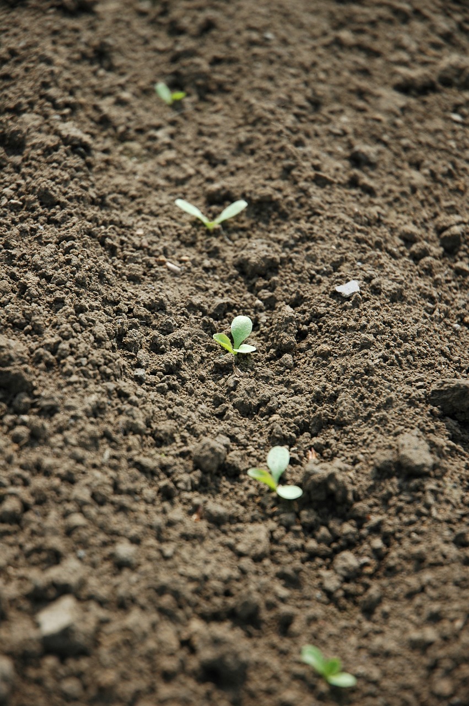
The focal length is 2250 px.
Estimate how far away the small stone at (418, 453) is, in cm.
112.6
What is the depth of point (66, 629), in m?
1.072
